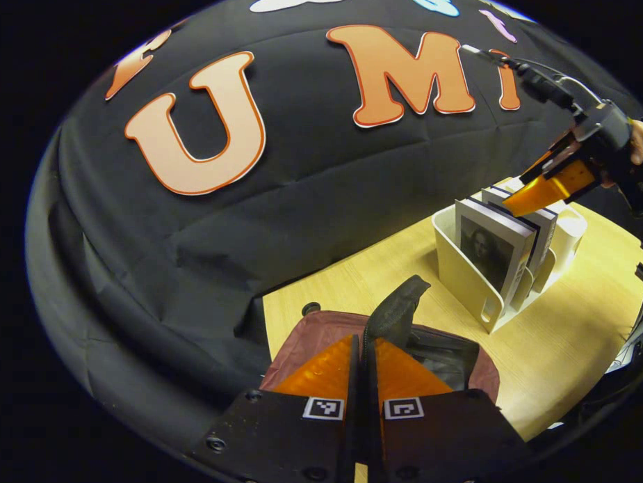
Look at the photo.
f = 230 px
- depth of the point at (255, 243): 0.54 meters
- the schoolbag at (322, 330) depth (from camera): 0.39 meters
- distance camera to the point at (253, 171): 0.42 meters
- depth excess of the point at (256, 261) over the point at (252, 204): 0.11 meters
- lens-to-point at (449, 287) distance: 0.45 meters
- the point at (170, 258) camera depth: 0.49 meters
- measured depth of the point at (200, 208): 0.44 meters
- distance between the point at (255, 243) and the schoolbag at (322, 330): 0.29 meters
